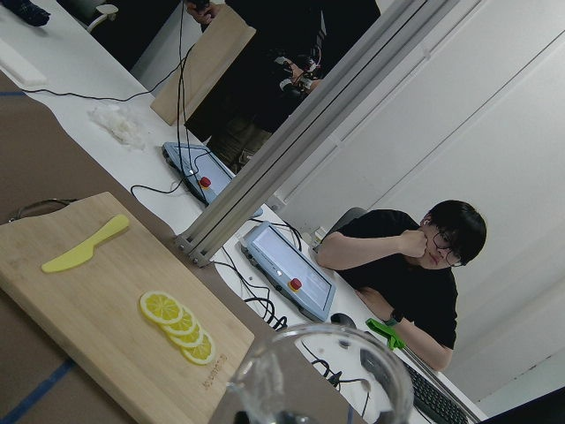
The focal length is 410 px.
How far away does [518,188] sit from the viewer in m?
2.375

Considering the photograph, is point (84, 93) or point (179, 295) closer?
point (179, 295)

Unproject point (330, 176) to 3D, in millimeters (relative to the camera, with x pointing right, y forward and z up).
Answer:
(296, 2568, 217)

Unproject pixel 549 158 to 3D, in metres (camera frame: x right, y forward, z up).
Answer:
(1.502, 2.299, 0.294)

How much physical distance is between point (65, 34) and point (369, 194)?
183.7 cm

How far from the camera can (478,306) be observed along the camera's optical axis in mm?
2519

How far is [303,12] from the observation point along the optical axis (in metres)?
1.131

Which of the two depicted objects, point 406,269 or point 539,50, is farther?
point 539,50

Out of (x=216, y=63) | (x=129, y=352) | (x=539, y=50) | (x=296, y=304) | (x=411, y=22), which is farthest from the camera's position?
(x=539, y=50)

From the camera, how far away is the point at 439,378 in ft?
4.453

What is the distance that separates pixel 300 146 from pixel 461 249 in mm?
875

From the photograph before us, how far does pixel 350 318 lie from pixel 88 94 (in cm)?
93.1

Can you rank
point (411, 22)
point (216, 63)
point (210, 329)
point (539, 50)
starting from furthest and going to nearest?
point (539, 50) > point (216, 63) > point (210, 329) > point (411, 22)

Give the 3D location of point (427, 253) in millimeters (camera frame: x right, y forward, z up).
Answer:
(467, 1324, -140)

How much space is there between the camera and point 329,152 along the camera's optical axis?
2523 millimetres

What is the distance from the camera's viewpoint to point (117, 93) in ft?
3.938

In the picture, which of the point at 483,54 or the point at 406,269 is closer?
the point at 406,269

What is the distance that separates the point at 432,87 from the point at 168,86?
5.330ft

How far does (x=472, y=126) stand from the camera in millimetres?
2326

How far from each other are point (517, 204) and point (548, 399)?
1.953 m

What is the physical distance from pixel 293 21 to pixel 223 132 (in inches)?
24.40

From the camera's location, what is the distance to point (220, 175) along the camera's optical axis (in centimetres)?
121.9

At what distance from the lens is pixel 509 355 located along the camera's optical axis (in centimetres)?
211.7
